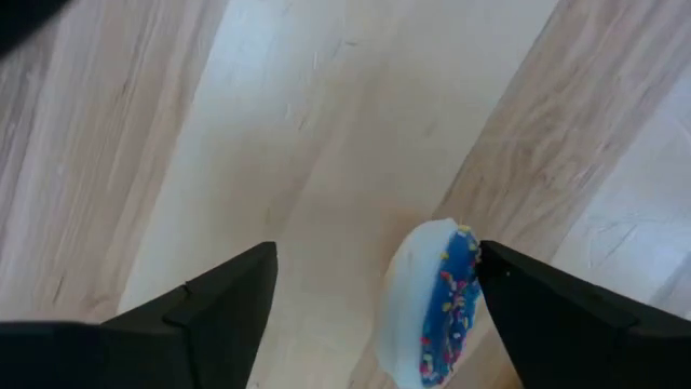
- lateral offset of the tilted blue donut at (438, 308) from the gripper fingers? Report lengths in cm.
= 1.6 to the right
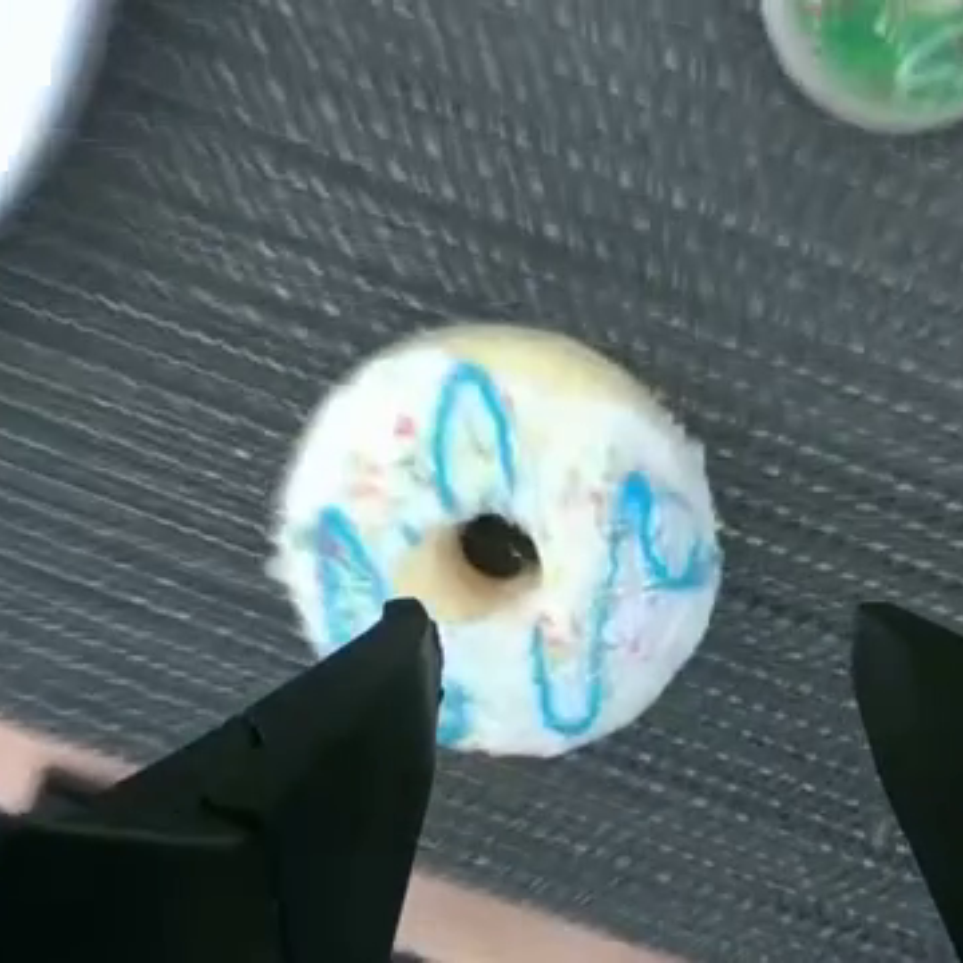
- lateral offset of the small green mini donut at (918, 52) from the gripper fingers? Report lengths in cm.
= 4.5 to the right
